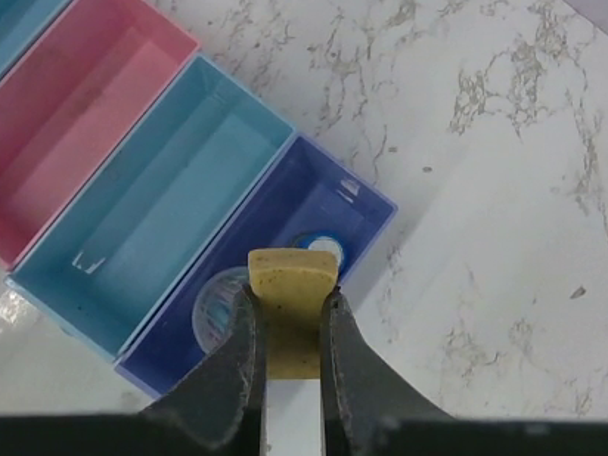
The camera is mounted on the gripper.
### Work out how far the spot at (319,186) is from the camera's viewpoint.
15.8 inches.

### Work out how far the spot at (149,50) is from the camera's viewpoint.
15.7 inches.

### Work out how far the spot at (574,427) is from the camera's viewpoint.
1.3 inches.

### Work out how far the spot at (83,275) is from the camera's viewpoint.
15.1 inches.

